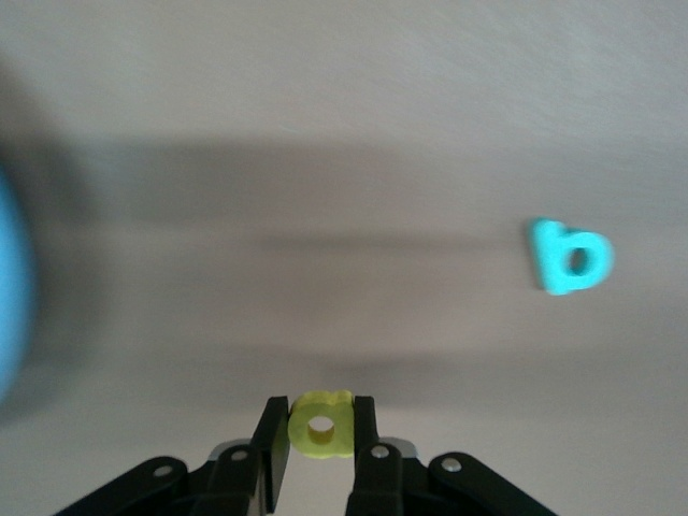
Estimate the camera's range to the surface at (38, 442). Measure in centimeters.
20.0
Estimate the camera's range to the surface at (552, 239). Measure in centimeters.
15.8
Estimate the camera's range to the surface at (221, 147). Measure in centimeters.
15.5
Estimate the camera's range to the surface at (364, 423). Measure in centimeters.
13.8
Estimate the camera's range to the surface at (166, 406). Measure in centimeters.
19.2
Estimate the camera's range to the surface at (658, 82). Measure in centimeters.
14.5
